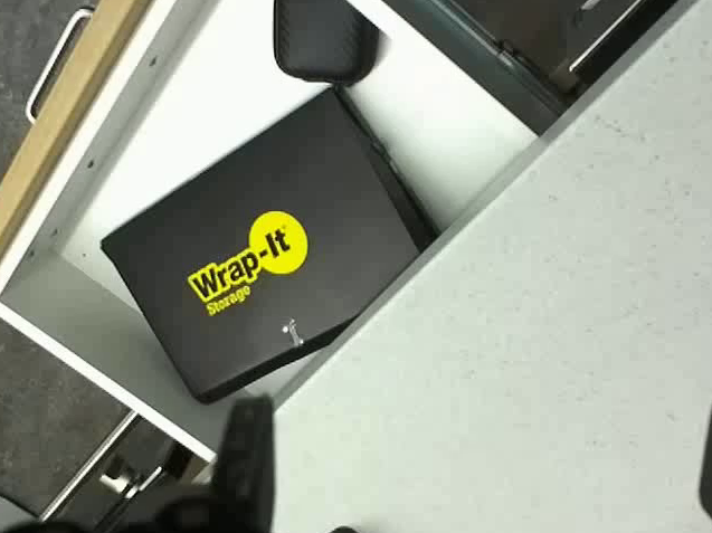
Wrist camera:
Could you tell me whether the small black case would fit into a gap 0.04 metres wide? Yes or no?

No

